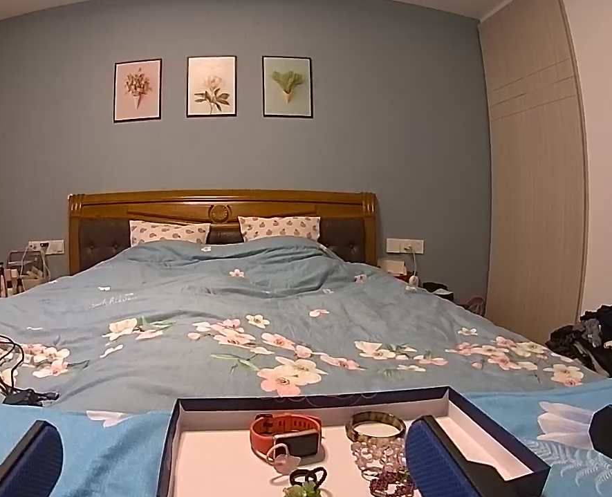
the spot at pixel (477,325) range from camera ... 1.2m
depth at the spot at pixel (135,305) ... 1.1m
the spot at pixel (19,217) depth value ... 2.3m
depth to the spot at pixel (432,249) ... 2.7m
3D dist the spot at pixel (135,305) to the spot at pixel (19,217) ... 1.8m
Euclidean the spot at pixel (477,325)–the spot at pixel (550,347) ... 0.8m
